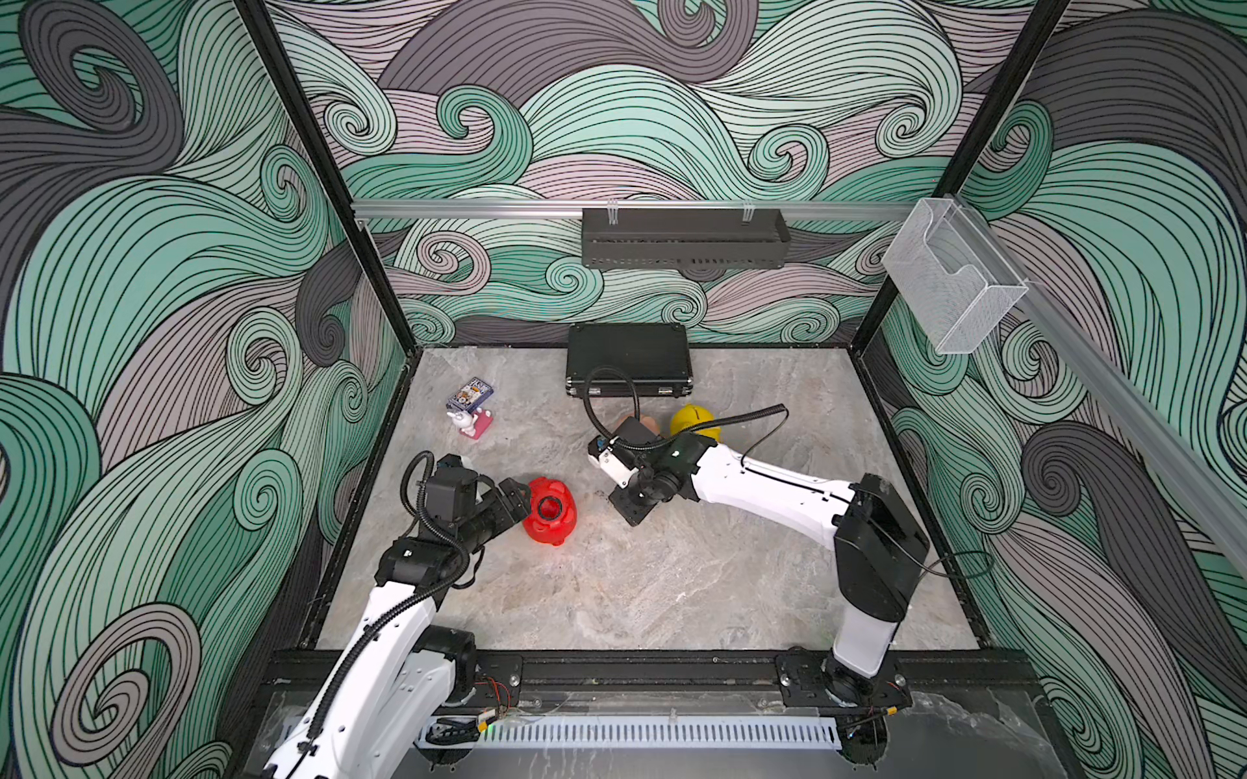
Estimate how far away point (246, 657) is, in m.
0.722
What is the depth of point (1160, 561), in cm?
59.0
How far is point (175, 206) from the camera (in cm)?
60.2
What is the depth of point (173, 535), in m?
0.609
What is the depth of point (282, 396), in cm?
80.6
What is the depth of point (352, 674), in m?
0.456
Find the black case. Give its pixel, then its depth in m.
(625, 359), 1.145 m
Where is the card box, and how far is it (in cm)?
(475, 391), 112.2 cm
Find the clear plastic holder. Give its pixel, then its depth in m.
(949, 276), 0.806 m
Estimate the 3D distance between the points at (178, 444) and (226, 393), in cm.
10.1
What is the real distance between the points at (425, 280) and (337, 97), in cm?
40.5
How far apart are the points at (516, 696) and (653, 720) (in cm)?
21.3
